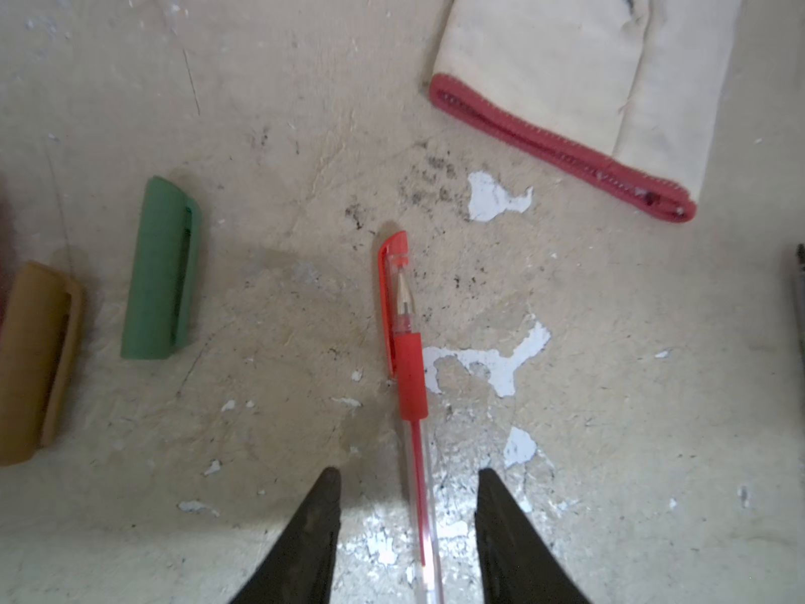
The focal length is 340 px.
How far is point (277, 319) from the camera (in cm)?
12.5
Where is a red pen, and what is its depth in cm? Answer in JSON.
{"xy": [411, 386], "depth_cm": 12.2}
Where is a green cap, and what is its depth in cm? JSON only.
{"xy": [160, 272], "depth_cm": 11.1}
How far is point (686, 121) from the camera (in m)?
0.150
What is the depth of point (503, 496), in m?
0.081
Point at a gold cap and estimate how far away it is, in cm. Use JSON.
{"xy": [27, 366], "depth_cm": 10.2}
